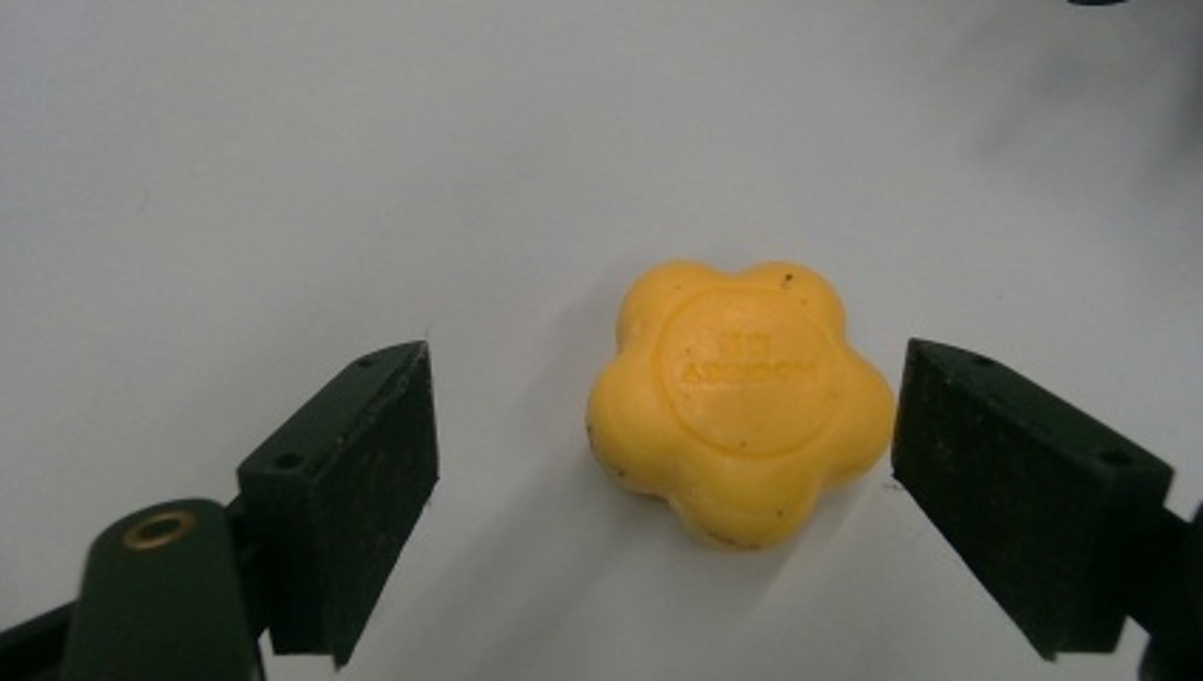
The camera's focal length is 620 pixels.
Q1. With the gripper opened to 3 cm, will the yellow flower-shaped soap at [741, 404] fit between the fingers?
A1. No

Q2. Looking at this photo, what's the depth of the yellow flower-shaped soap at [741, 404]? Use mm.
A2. Approx. 122 mm

